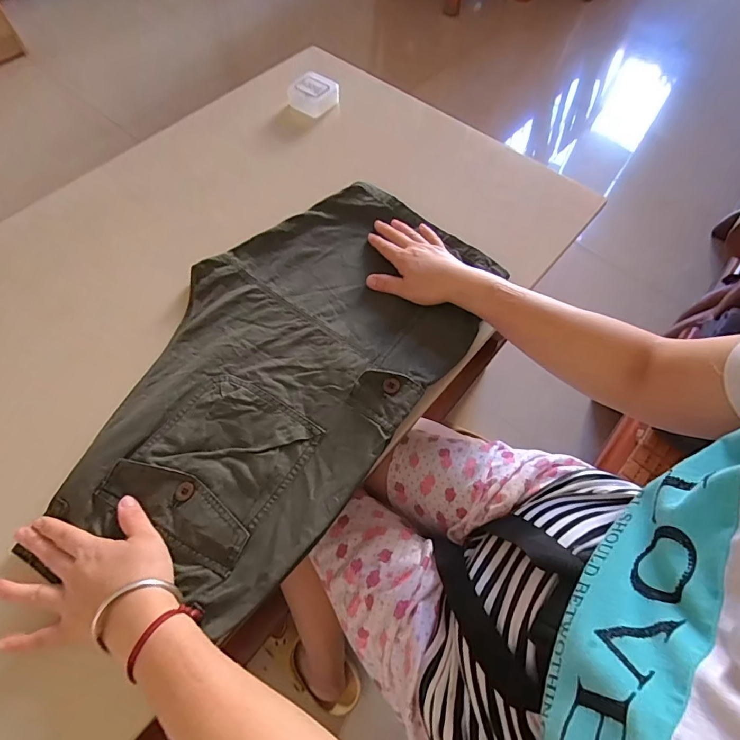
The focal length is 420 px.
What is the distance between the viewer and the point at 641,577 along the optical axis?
252mm

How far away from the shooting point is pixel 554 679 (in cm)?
24.4

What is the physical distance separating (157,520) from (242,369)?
6.66 inches

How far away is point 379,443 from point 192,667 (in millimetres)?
221

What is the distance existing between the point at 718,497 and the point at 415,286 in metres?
0.332

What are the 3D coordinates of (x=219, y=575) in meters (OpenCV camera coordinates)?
(-0.131, 0.179, 0.367)

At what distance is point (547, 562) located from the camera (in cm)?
30.0

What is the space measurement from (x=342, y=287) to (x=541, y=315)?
234 mm

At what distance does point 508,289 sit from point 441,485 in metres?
0.241

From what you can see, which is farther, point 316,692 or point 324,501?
point 316,692

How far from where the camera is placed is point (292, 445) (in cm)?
42.0

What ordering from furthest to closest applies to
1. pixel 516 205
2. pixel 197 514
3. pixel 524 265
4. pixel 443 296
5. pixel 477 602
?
1. pixel 524 265
2. pixel 516 205
3. pixel 443 296
4. pixel 197 514
5. pixel 477 602

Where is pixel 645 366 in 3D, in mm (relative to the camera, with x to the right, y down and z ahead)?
(248, -3, 379)

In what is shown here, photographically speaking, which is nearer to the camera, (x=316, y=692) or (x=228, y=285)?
(x=228, y=285)

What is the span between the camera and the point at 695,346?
0.344 meters

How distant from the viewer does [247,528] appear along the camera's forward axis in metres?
0.385

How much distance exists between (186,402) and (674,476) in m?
0.429

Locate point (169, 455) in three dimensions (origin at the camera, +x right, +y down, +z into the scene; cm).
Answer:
(-19.8, 8.4, 41.5)

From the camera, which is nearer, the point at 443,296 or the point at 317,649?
the point at 443,296

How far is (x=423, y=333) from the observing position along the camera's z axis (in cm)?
47.8

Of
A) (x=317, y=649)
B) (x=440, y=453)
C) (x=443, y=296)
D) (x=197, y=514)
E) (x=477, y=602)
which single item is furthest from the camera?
(x=317, y=649)

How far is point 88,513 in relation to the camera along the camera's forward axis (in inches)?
15.27

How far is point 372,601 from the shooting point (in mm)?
443
